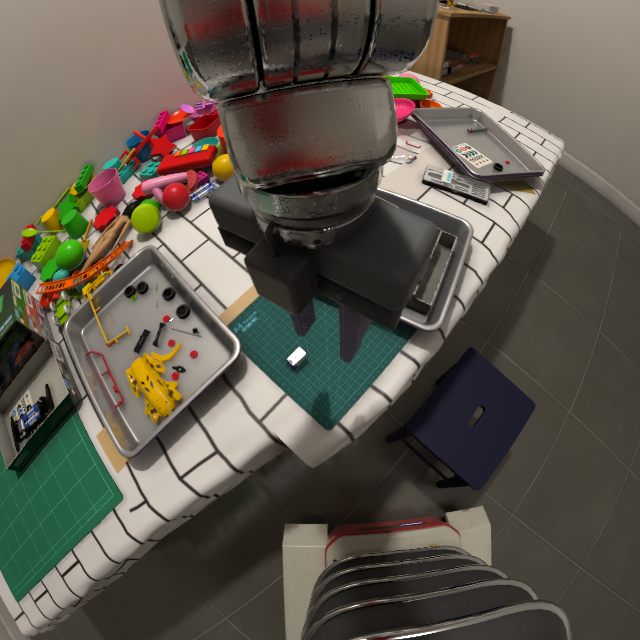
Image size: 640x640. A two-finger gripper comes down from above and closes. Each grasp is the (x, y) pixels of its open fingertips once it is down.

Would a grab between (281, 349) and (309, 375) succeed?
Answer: Yes

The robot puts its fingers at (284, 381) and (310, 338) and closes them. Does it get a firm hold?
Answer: Yes

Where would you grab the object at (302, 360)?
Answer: [[286, 350], [307, 370]]

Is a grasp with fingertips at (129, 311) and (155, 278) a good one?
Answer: Yes

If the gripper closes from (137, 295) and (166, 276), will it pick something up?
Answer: No

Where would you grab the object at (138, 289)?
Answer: [[123, 300], [151, 281]]

